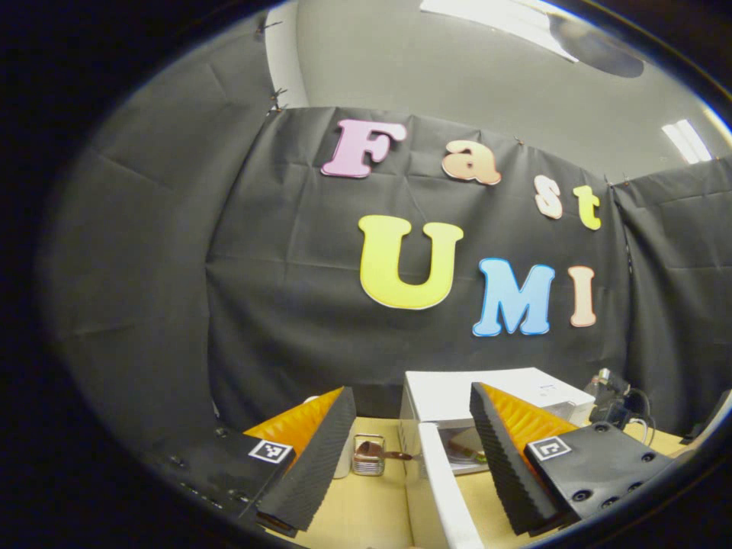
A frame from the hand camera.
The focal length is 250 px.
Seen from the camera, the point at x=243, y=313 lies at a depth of 71 centimetres.
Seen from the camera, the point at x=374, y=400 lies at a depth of 70 centimetres.
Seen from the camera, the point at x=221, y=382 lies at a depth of 68 centimetres.
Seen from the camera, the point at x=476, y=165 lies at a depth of 86 centimetres.
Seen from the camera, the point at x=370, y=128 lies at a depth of 89 centimetres.
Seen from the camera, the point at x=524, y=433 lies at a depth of 7 centimetres.
